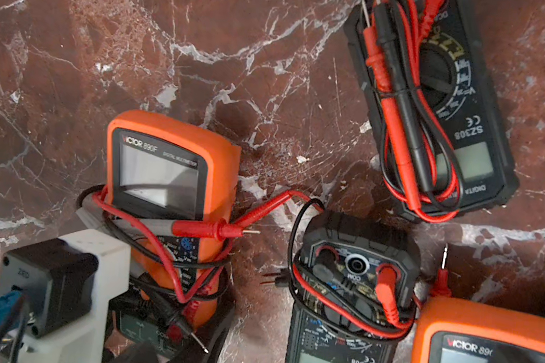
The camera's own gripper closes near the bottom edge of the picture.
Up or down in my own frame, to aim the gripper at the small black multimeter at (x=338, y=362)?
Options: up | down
down
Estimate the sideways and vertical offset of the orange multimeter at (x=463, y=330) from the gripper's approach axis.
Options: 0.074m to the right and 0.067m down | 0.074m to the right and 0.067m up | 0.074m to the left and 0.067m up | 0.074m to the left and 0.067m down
0.074m to the right and 0.067m down
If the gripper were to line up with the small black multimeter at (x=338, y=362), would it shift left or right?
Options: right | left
right
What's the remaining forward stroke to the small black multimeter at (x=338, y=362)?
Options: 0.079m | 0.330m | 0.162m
0.079m
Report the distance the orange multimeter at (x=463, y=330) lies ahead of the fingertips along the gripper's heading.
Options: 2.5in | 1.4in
2.5in
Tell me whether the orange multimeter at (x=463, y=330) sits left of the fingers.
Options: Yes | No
No
